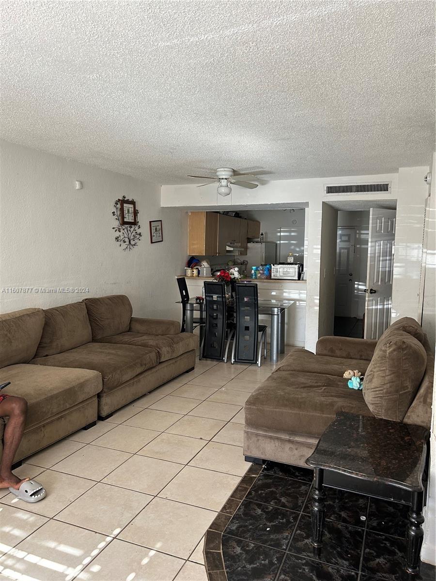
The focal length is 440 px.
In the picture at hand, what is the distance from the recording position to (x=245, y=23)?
1974 millimetres

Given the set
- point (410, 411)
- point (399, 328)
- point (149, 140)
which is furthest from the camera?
point (149, 140)

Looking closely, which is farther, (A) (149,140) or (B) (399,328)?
(A) (149,140)

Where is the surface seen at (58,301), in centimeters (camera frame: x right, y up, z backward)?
(-175, -12, -484)

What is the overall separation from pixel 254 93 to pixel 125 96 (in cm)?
84

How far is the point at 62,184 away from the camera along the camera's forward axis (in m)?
4.82

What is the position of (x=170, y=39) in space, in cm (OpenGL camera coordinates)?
(-23, 120, -212)

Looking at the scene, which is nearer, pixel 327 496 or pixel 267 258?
pixel 327 496

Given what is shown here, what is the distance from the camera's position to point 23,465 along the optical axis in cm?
299

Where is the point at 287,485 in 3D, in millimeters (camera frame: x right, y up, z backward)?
(436, -1223, -2777)

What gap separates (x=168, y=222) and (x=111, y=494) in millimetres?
4813

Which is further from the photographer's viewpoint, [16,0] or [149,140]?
[149,140]

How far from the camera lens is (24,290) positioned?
440 centimetres

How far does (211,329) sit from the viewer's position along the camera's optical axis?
5.89 meters

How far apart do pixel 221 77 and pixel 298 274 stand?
4614mm

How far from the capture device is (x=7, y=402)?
9.10 feet

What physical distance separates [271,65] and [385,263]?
4.30 metres

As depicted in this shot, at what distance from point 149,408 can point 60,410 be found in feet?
3.37

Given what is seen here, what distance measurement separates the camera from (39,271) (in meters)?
4.58

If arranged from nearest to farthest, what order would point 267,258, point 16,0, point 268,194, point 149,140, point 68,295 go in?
point 16,0 < point 149,140 < point 68,295 < point 268,194 < point 267,258

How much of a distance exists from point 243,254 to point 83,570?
749 centimetres

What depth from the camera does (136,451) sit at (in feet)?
10.6

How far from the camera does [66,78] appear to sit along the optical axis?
2.61 m
